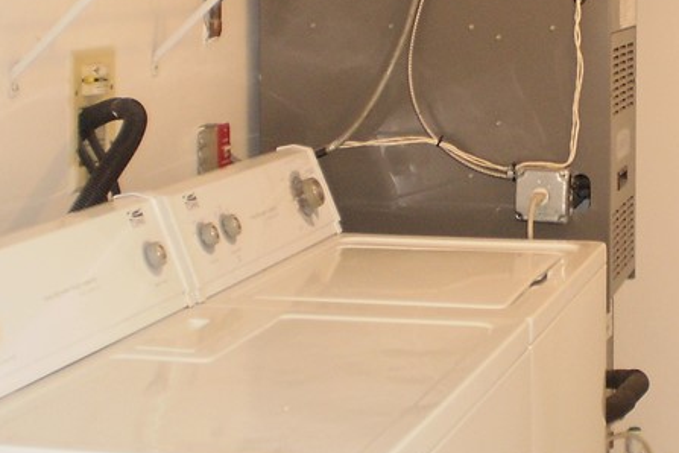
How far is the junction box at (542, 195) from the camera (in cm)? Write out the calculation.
Opposite edges: (543, 166), (543, 223)
Physical span ≈ 11.2 cm
Apparent span = 223 - 166 = 57 px
Focal length ≈ 1620 px
Depth = focal length · physical span / apparent span = 1620 · 11.2 / 57 = 318.3 cm
